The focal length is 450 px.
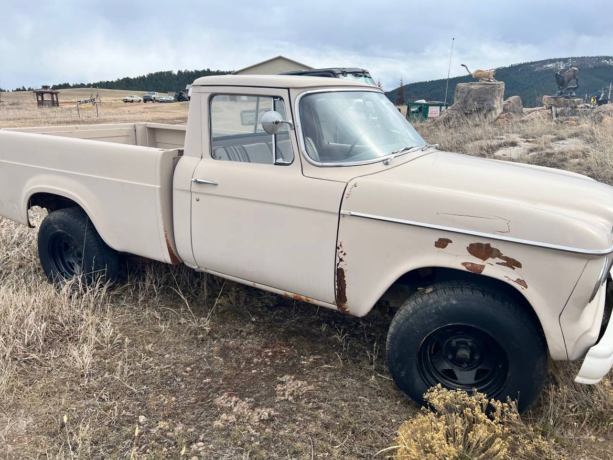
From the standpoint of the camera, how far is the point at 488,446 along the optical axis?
2.27 metres

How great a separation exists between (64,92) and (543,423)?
77.4 meters

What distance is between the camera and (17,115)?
27295 mm

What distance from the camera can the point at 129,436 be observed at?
8.17ft

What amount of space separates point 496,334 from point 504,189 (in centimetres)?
80

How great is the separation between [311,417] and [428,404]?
26.7 inches

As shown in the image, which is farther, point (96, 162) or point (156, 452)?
point (96, 162)

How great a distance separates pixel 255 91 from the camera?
307 centimetres

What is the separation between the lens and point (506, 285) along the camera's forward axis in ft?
7.97

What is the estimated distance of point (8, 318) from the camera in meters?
3.38

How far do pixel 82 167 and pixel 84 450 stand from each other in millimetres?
2204

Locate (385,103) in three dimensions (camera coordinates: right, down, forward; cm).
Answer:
(62, -100, 351)

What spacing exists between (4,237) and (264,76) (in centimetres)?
397

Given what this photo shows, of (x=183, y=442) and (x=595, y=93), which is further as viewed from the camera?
(x=595, y=93)

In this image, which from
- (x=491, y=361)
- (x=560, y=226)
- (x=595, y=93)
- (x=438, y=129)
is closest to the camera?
(x=560, y=226)

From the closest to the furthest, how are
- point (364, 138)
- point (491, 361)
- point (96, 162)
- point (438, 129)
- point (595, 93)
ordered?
1. point (491, 361)
2. point (364, 138)
3. point (96, 162)
4. point (438, 129)
5. point (595, 93)

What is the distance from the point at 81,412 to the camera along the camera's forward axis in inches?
104

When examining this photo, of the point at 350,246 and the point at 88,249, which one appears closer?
the point at 350,246

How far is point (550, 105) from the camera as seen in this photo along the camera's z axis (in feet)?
57.8

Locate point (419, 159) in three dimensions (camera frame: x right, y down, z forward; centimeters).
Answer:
(78, -49, 310)

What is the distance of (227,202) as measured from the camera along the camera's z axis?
3.04m

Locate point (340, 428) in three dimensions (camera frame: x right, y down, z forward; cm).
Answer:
(19, 112, 254)

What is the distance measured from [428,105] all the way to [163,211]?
18.1m
